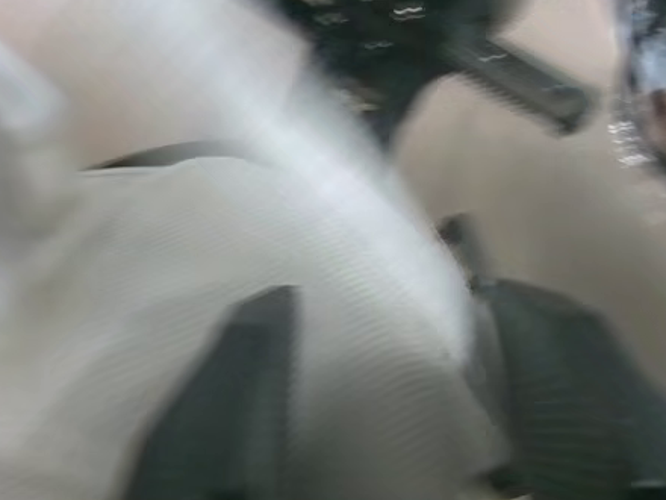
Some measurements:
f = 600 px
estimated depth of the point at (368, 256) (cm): 10.1
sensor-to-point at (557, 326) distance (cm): 7.7
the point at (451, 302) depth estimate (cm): 9.6
